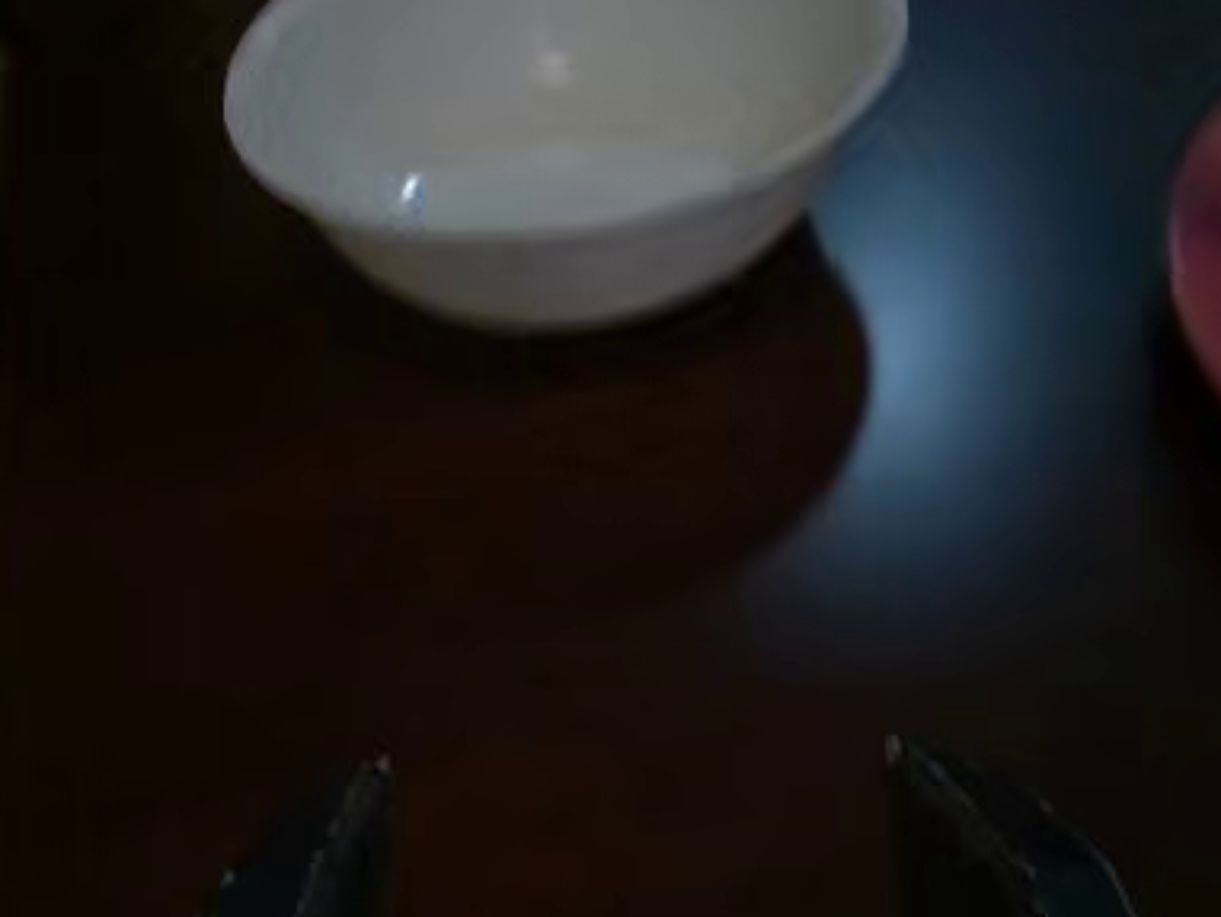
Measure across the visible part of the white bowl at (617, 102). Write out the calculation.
Real span ~ 14.6 cm
Edges: (222, 102), (874, 102)
Apparent span = 874 - 222 = 652 px
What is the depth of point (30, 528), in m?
0.29
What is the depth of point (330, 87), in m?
0.32
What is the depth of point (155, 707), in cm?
25.4
